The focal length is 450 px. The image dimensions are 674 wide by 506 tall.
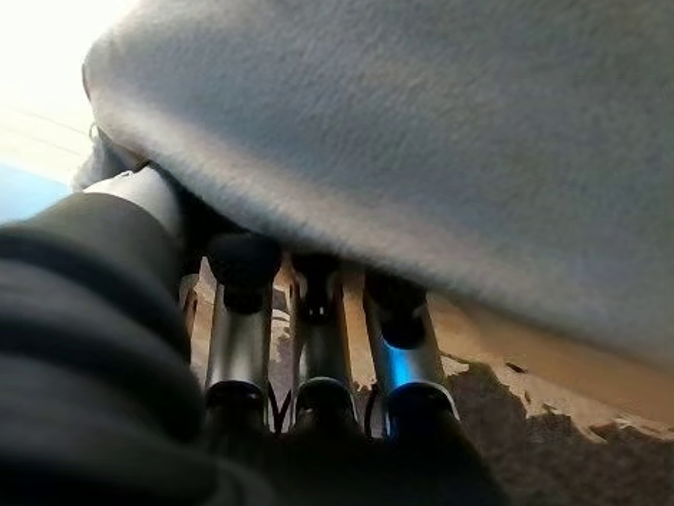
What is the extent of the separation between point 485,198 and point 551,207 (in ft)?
0.043

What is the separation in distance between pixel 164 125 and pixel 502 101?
0.072m

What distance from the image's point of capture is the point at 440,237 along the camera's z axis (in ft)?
0.332

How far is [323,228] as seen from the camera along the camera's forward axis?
9.6 cm

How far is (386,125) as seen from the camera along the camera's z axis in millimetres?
96

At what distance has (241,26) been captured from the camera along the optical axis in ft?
0.308

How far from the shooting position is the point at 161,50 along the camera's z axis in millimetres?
92

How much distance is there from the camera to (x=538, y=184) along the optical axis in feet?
0.331

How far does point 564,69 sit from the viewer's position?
0.098 meters

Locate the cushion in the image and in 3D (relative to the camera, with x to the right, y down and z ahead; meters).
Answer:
(482,95), at (0.029, -0.033, 0.098)

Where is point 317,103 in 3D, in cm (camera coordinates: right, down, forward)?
(-0.4, -3.2, 9.5)

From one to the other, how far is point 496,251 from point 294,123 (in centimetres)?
5.1

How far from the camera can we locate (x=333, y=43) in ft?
0.312

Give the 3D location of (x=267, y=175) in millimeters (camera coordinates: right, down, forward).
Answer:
(-15, -17, 96)

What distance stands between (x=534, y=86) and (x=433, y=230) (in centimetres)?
3.5
